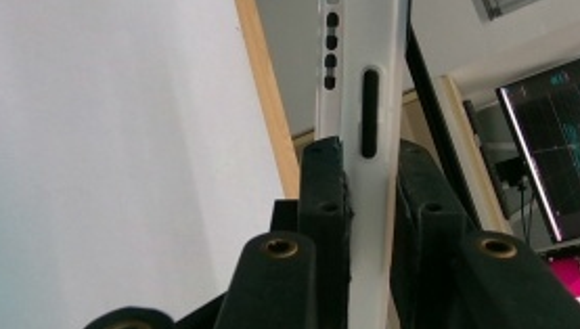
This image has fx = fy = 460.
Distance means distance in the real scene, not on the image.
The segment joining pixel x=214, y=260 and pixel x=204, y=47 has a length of 189mm.
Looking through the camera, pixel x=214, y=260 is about 322mm away.
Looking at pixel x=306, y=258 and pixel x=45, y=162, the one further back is pixel x=45, y=162.
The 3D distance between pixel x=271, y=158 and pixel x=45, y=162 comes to 234mm.
